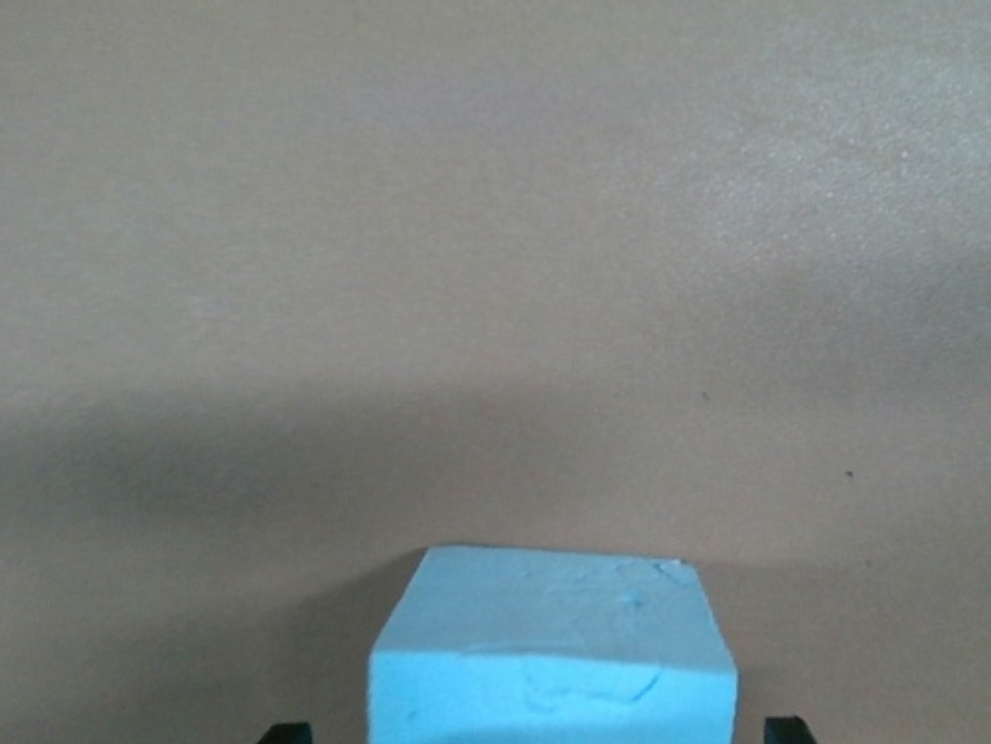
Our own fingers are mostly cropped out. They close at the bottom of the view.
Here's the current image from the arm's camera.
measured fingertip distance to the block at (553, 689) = 4.5 cm
